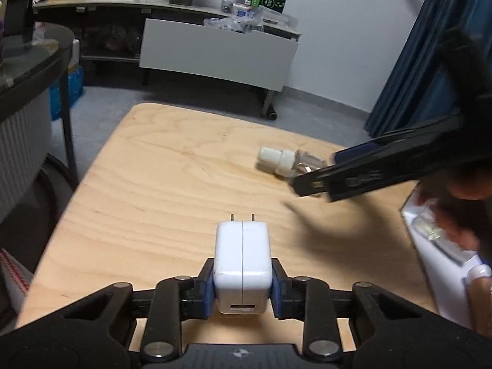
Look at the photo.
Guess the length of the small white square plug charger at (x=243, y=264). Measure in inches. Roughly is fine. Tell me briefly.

Looks like 2 in.

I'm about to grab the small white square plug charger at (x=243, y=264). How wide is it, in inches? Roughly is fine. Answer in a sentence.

That'd be about 1 in.

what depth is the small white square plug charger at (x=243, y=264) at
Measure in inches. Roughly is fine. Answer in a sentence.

The camera is 5 in from the small white square plug charger at (x=243, y=264).

